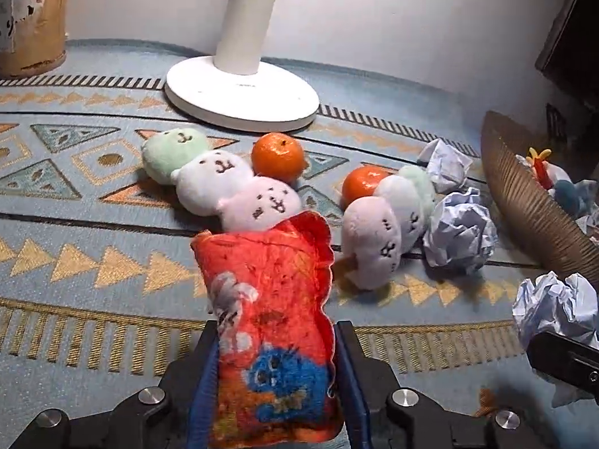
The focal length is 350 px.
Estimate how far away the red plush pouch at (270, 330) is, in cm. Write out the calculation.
True size ≈ 3.7 cm
Edge pixels: (218, 335), (331, 325)
Apparent size = √((331 − 218)² + (335 − 325)²) = 113 px
Depth = focal length × true size / apparent size = 350 × 3.7 / 113 = 11.5 cm
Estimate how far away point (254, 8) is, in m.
0.290
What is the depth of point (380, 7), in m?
0.359
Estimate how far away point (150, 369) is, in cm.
14.5
